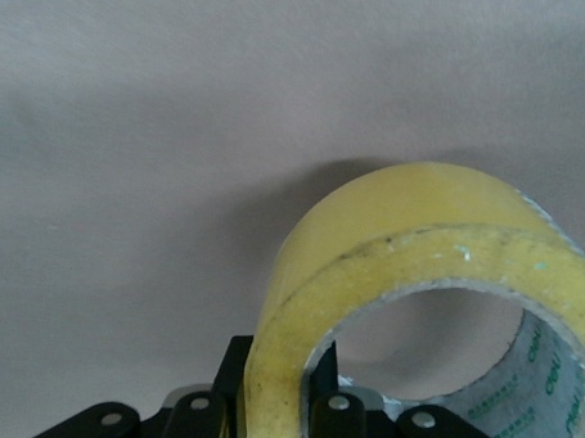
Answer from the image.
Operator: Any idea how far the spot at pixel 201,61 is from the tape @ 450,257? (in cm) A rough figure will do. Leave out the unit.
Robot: 12
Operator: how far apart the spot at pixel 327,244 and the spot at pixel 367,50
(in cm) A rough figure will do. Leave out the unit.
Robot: 8
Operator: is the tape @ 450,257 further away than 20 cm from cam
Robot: no
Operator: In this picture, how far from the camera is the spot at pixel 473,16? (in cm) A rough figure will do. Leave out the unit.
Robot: 17
